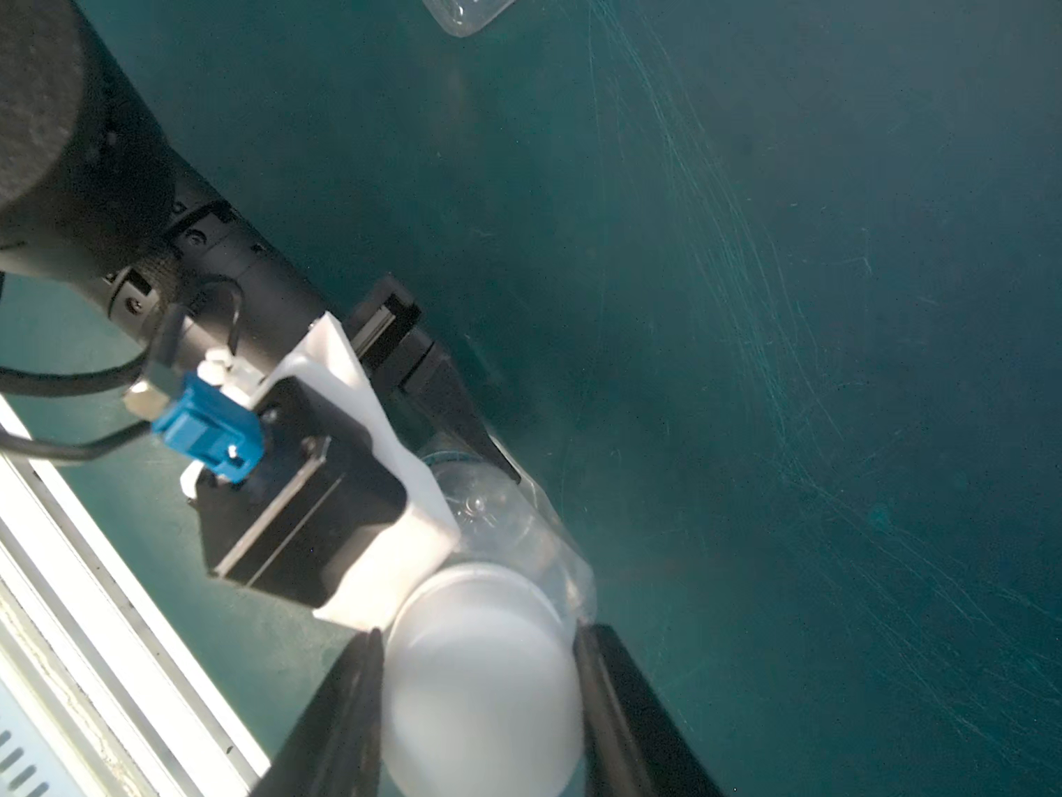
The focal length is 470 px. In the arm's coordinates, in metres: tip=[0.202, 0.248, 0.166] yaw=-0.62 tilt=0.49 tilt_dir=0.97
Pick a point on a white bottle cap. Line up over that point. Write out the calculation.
White bottle cap: pixel (479, 696)
Spot straight below the gripper: (466, 661)
Offset right in the image ≈ 0.003 m
Offset up in the image ≈ -0.004 m
Image right, in the arm's axes = (cos(yaw), sin(yaw)) = (cos(-0.62), sin(-0.62)) = (0.814, -0.581)
Image up, in the arm's axes = (-sin(yaw), cos(yaw)) = (0.581, 0.814)
Move = offset right · image right + offset up · image up = 0.003 · (0.814, -0.581) + (-0.004) · (0.581, 0.814) = (0.000, -0.005) m
New position = tip + move = (0.202, 0.248) + (0.000, -0.005) = (0.202, 0.243) m
Distance to move = √(0.000² + (-0.005)²) = 0.005 m
Lined up already (within 0.02 m)? 0.005 < 0.02, so yes
